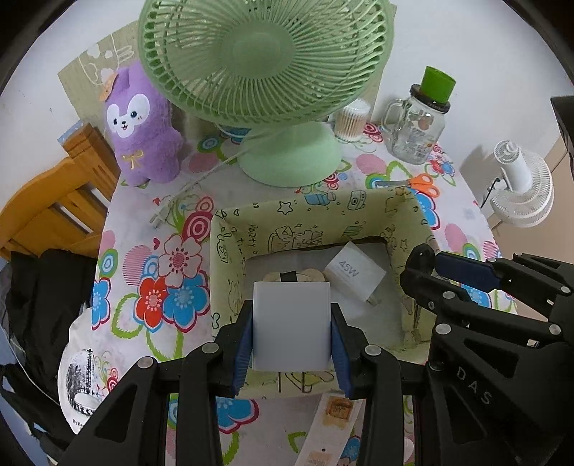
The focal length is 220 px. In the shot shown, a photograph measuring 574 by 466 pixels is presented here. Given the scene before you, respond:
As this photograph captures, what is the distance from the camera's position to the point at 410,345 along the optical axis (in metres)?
0.18

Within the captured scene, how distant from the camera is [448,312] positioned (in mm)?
82

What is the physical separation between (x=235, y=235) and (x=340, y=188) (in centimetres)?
18.4

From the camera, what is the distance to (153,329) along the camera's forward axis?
0.23m

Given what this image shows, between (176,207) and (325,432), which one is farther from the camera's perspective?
(176,207)

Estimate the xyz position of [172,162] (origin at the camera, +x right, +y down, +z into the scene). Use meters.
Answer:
(-0.195, -0.148, 0.311)

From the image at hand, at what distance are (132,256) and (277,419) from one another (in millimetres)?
297

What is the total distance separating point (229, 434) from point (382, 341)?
0.685ft

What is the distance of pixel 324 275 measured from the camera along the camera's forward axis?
0.24 m

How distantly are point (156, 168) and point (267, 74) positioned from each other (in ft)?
0.86

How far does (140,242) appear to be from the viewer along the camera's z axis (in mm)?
281

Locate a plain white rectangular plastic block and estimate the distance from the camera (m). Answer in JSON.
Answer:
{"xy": [292, 324], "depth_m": 0.101}

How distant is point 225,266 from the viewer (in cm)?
17.5

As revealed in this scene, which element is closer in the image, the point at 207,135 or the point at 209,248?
the point at 209,248

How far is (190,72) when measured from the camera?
0.12 meters

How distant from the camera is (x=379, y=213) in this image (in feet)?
0.69

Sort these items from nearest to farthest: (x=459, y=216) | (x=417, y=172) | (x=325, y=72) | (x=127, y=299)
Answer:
(x=325, y=72), (x=127, y=299), (x=459, y=216), (x=417, y=172)

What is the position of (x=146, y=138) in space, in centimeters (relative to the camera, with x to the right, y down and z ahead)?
(-21.7, -17.0, 25.2)
